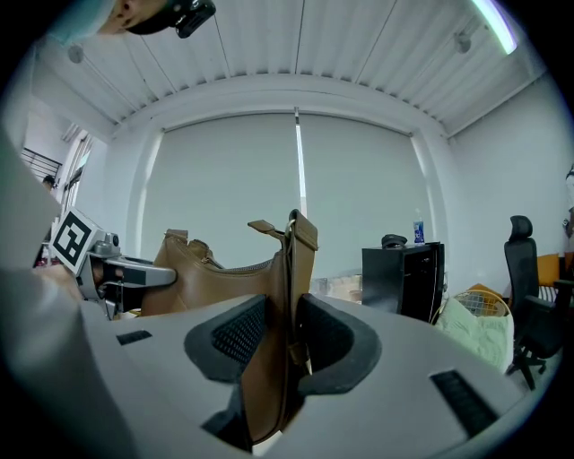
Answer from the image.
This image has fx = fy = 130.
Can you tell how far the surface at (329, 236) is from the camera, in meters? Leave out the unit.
1.176

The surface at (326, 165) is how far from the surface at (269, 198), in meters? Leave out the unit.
0.664

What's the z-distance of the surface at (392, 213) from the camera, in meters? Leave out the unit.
1.251

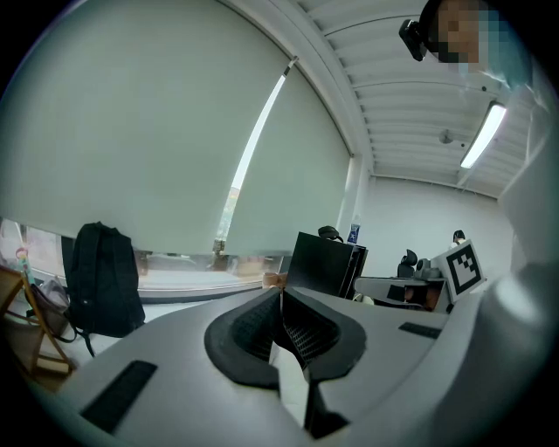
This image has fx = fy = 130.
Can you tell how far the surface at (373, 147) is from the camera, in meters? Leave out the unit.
2.126

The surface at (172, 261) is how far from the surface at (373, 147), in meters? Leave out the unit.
3.556

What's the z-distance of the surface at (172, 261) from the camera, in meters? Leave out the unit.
0.869

